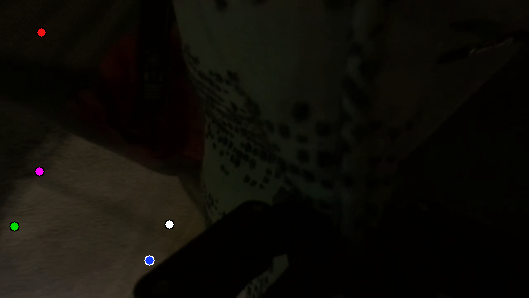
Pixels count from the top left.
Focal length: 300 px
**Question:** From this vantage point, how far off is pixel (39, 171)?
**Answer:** Approximately 104.3 cm.

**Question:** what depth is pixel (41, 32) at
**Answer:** Approximately 51.2 cm.

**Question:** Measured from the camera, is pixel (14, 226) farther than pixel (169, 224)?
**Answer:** No.

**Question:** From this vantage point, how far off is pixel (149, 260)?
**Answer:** Approximately 155.9 cm.

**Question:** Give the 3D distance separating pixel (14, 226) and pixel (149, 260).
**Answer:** Approximately 62.4 cm.

